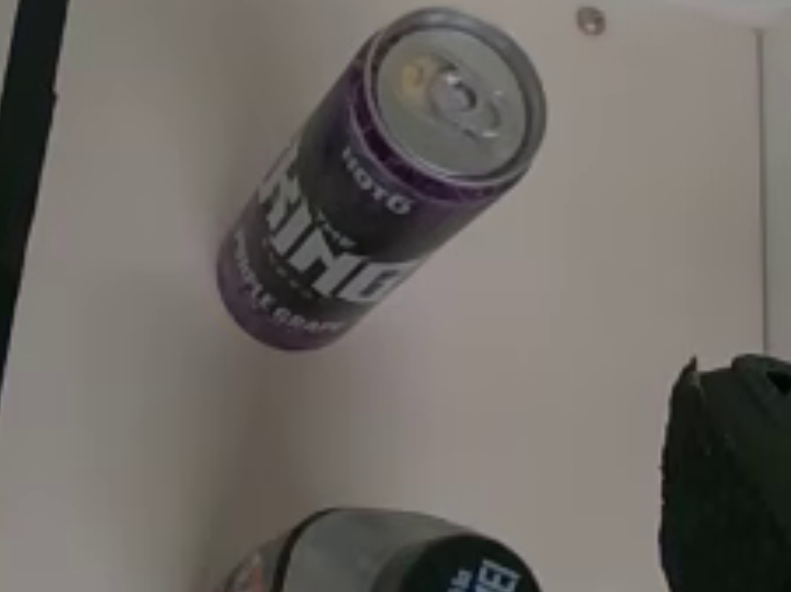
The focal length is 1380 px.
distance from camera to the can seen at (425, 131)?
0.372 m
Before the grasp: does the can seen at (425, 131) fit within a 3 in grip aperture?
yes
